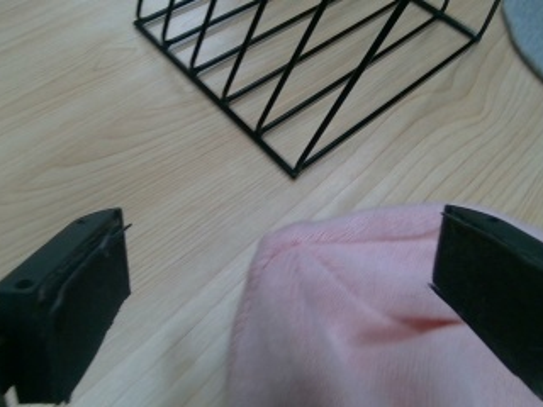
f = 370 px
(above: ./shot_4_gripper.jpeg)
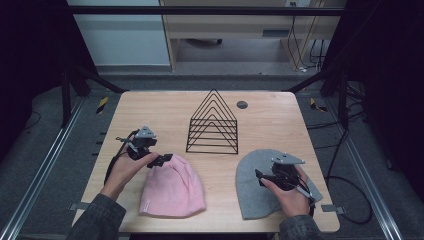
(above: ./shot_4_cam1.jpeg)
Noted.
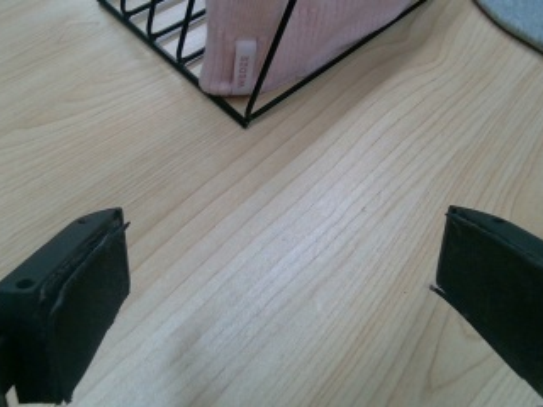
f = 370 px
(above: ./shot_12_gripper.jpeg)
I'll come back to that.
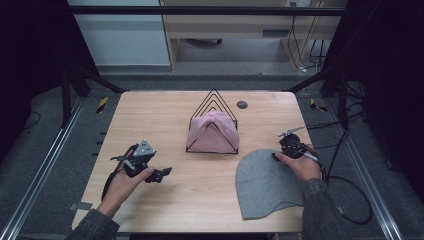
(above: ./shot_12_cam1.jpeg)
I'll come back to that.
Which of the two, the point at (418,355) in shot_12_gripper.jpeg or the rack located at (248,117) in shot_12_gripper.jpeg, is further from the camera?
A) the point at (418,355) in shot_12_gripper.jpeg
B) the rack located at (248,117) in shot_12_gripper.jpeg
B) the rack located at (248,117) in shot_12_gripper.jpeg
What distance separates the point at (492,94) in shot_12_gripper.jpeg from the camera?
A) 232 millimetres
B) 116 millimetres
A) 232 millimetres
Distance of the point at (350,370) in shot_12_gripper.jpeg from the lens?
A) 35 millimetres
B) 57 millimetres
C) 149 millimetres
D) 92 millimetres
C) 149 millimetres
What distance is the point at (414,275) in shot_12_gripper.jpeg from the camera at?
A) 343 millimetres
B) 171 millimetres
B) 171 millimetres
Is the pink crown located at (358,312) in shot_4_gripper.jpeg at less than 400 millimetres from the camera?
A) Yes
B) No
A) Yes
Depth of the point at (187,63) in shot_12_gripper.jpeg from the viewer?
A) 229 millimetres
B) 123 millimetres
A) 229 millimetres
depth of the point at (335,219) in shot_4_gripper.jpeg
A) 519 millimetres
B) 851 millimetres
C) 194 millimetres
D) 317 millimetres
C) 194 millimetres
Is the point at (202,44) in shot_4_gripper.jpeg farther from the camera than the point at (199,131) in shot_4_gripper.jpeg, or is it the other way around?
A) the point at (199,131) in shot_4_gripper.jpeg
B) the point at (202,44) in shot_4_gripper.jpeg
B) the point at (202,44) in shot_4_gripper.jpeg
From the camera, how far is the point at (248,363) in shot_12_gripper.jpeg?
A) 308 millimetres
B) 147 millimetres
B) 147 millimetres
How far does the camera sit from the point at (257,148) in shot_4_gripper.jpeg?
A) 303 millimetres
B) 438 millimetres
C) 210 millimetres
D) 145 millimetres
C) 210 millimetres
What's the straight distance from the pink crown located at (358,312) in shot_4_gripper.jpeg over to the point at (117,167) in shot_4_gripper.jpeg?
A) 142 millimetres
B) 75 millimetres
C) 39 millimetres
A) 142 millimetres
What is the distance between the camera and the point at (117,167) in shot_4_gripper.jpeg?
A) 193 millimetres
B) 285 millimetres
A) 193 millimetres
